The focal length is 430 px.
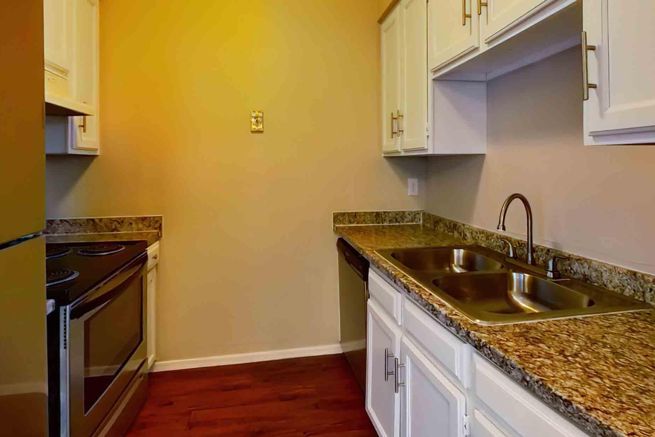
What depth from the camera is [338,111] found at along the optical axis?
2.98 m

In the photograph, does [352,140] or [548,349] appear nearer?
[548,349]

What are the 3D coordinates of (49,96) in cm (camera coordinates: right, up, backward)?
(-121, 52, -192)

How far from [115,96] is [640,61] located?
2.68 m

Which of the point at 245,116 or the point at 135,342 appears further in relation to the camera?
the point at 245,116

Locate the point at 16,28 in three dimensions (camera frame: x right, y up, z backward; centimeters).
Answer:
(-58, 35, -84)

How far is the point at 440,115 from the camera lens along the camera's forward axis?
2193 mm

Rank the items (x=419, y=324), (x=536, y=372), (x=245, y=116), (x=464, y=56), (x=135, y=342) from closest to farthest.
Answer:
1. (x=536, y=372)
2. (x=419, y=324)
3. (x=464, y=56)
4. (x=135, y=342)
5. (x=245, y=116)

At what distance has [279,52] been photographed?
9.47 feet

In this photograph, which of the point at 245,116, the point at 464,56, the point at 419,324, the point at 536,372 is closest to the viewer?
the point at 536,372

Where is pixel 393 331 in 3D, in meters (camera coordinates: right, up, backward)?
(0.27, -0.45, -1.69)

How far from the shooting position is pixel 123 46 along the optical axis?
271 centimetres

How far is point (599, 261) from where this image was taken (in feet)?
4.70

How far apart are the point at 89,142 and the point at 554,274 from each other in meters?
2.48

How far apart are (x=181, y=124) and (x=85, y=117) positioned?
0.53 metres

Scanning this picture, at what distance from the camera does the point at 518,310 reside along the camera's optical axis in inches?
62.4

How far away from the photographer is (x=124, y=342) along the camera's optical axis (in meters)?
2.05

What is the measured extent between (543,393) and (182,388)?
7.55 ft

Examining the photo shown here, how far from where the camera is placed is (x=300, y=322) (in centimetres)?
298

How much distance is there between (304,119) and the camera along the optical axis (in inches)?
115

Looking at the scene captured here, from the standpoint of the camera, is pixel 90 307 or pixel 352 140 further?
pixel 352 140

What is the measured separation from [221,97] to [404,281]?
1.89 meters

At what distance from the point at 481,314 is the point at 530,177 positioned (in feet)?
3.05
